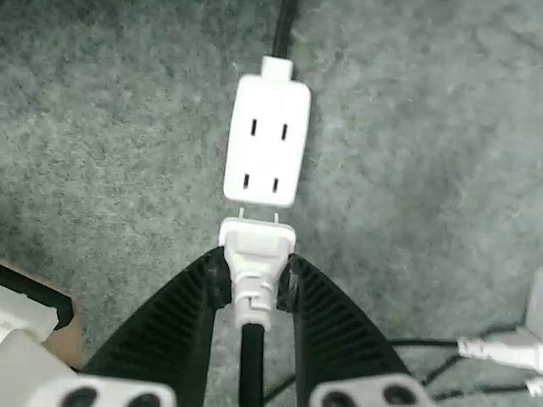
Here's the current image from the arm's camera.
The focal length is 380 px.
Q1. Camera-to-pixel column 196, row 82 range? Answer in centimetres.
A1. 15.8 cm

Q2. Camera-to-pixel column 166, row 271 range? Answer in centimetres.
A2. 19.6 cm

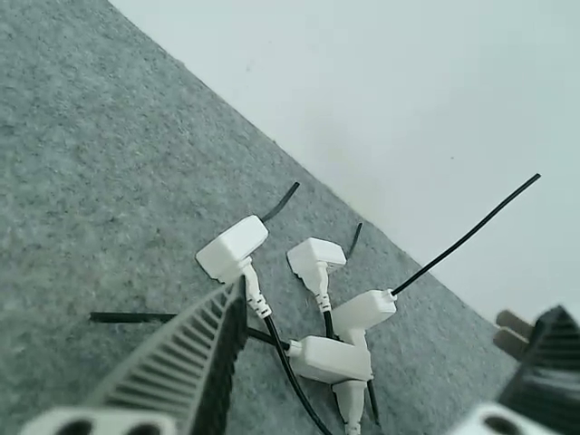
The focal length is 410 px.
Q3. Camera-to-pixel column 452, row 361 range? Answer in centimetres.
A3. 44.2 cm

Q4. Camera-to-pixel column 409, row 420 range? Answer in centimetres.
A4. 32.0 cm

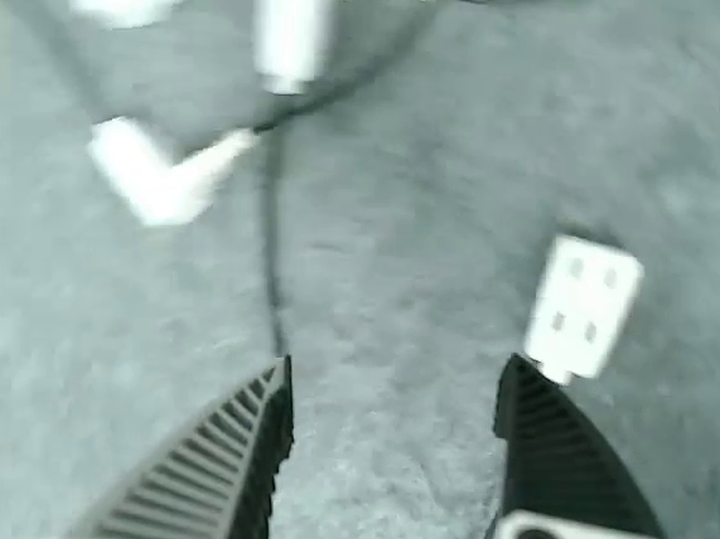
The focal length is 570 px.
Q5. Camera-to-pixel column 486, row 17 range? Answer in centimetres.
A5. 23.8 cm

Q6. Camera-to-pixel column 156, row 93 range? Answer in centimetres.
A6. 28.9 cm

